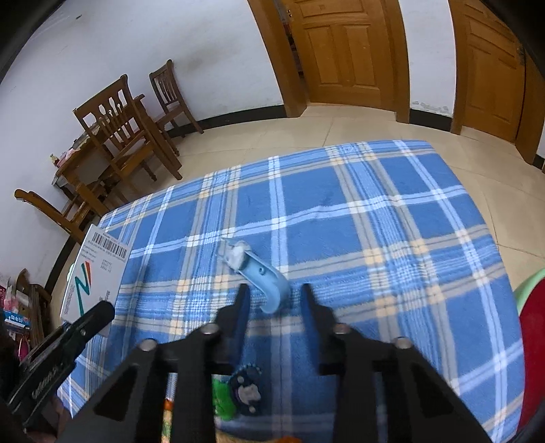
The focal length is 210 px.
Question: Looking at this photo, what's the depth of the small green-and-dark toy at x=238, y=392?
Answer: Around 95 millimeters

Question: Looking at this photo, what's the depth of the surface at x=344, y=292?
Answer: Around 126 millimeters

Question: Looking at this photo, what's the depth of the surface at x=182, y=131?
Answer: Around 2039 millimeters

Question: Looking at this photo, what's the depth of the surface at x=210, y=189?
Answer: Around 237 millimeters

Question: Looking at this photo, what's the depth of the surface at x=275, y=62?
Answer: Around 1159 millimeters

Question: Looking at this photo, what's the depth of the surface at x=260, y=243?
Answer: Around 170 millimeters

